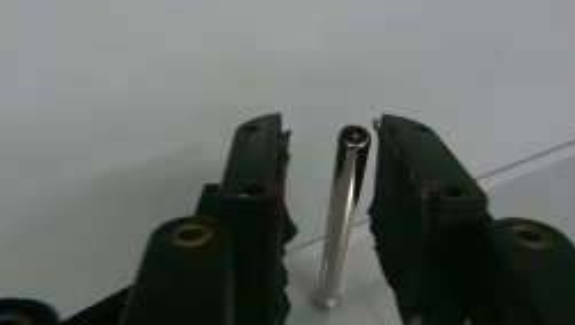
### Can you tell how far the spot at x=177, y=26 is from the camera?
Approximately 0.180 metres

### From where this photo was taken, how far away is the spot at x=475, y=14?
Approximately 0.202 metres

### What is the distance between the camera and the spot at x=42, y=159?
Approximately 0.153 metres

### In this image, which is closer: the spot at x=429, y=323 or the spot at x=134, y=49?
The spot at x=429, y=323

